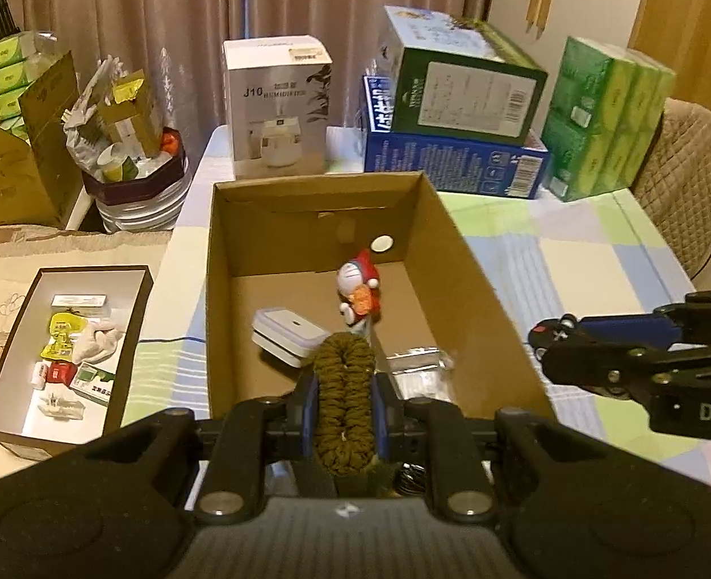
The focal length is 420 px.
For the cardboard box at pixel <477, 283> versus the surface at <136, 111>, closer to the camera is the cardboard box at pixel <477, 283>.
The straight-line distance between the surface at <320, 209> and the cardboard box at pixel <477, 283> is 17.6 centimeters.
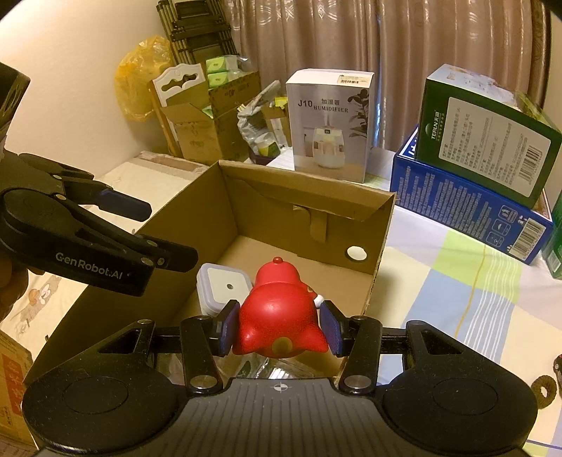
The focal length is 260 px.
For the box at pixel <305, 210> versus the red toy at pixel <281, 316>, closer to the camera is the red toy.
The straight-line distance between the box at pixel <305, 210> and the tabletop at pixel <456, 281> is 22.6 centimeters.
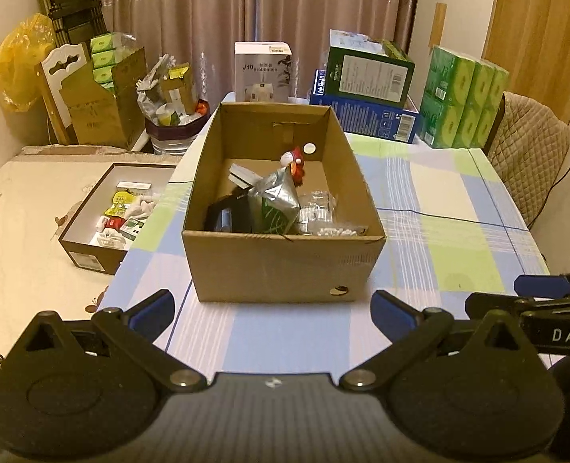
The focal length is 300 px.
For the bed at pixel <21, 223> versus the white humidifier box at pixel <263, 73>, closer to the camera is the white humidifier box.
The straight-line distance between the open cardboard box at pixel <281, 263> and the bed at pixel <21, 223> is 105.8 centimeters.
